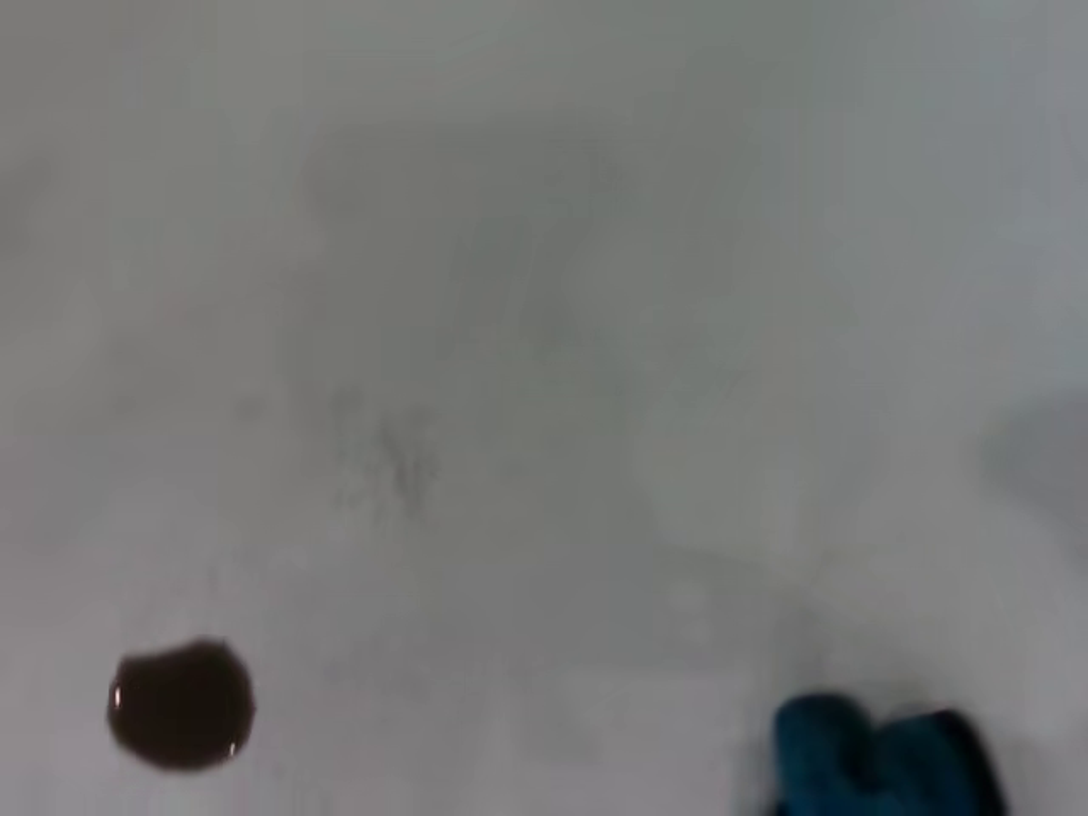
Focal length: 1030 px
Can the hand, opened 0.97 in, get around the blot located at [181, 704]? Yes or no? no
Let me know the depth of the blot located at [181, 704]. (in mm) 312
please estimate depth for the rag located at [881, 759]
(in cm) 26.7
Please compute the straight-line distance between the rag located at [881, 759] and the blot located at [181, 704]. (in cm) 20.1
